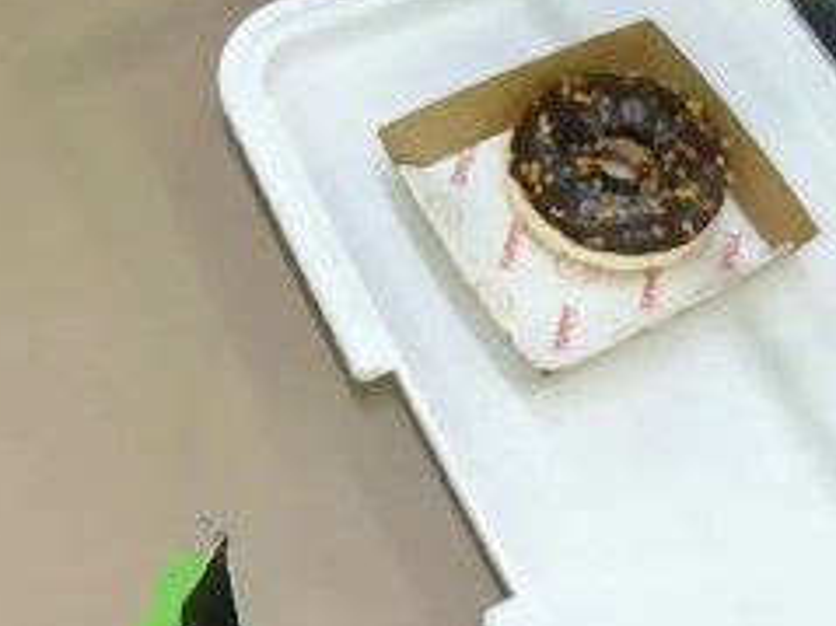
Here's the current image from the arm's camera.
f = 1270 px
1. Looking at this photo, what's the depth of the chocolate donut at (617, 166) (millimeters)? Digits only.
526
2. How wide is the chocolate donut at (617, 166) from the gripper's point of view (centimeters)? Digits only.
9.1
